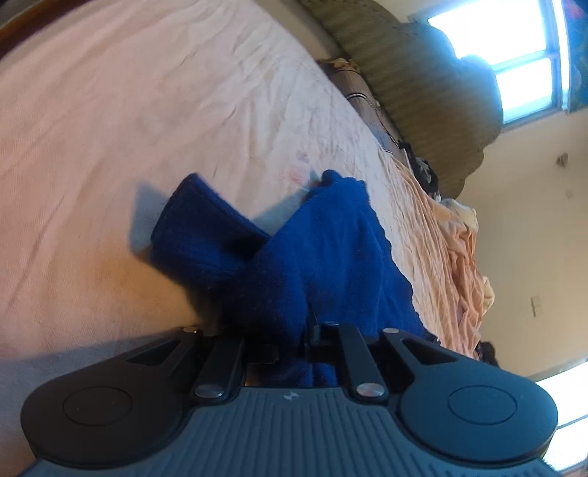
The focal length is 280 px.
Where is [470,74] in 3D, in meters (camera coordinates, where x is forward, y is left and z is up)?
(1.092, -1.030, 0.969)

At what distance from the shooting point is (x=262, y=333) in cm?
11.1

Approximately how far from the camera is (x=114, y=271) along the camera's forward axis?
0.307ft

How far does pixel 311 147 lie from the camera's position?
279mm

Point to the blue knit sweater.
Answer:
(323, 257)

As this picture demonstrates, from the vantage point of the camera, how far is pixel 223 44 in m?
0.208

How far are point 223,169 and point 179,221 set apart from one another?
0.217 feet

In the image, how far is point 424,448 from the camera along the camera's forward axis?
38 millimetres

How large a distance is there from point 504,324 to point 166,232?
8.212 feet

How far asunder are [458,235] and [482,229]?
5.130 ft

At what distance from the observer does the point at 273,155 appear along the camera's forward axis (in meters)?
0.216

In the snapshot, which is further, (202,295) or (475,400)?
(202,295)

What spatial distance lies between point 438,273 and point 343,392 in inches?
31.31

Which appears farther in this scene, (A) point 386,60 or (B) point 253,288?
(A) point 386,60

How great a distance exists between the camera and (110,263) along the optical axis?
3.67 inches

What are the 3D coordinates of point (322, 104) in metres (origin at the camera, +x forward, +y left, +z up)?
(0.368, -0.048, 0.205)

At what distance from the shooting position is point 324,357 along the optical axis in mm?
101
